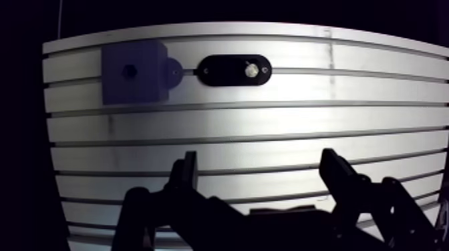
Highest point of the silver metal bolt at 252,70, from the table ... 55 mm
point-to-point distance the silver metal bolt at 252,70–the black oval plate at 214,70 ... 62 mm
